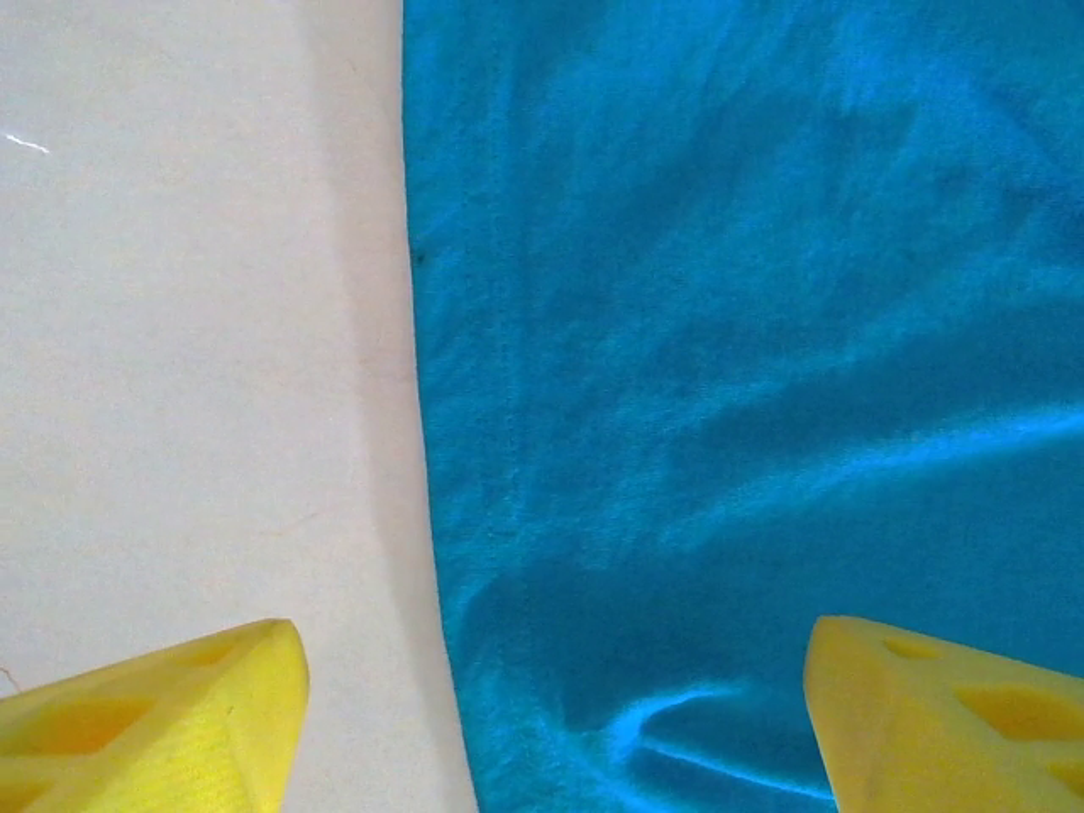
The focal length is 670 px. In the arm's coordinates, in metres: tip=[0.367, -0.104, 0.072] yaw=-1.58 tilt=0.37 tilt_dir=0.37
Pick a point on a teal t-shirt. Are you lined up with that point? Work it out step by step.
Teal t-shirt: pixel (730, 339)
Going straight down, the gripper lands at: (587, 542)
Error right in the image ≈ 0.030 m
Error up in the image ≈ 0.043 m
Image right, in the arm's axes = (cos(yaw), sin(yaw)) = (cos(-1.58), sin(-1.58)) = (-0.009, -1.000)
Image up, in the arm's axes = (-sin(yaw), cos(yaw)) = (1.000, -0.009)
Move = error right · image right + error up · image up = 0.030 · (-0.009, -1.000) + 0.043 · (1.000, -0.009) = (0.043, -0.030) m
Goal = tip + move = (0.367, -0.104) + (0.043, -0.030) = (0.410, -0.134) m
Length of the move = √(0.043² + (-0.030)²) = 0.052 m
Lined up (within 0.02 m)? 0.052 ≥ 0.02, so no
